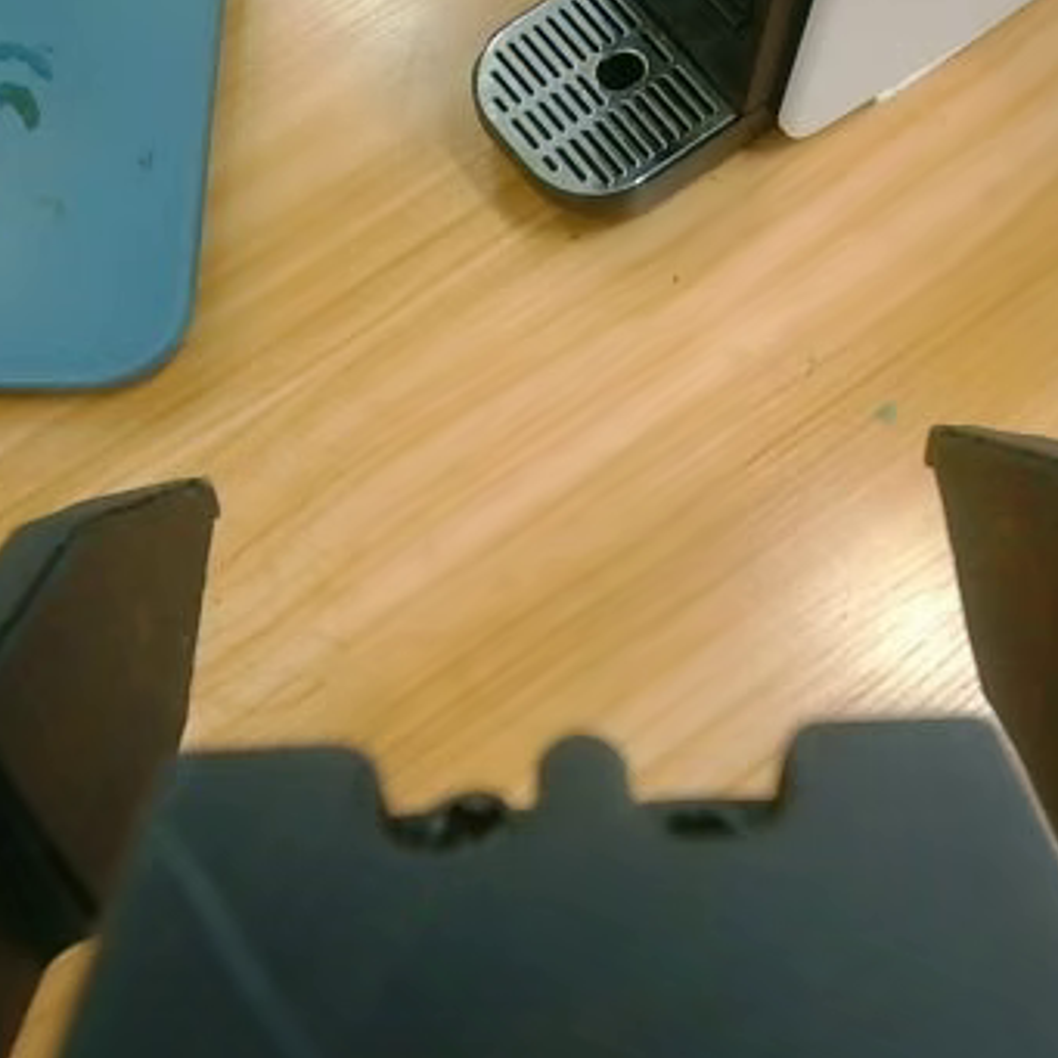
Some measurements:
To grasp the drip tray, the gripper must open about 87 millimeters.
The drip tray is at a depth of 339 millimeters.
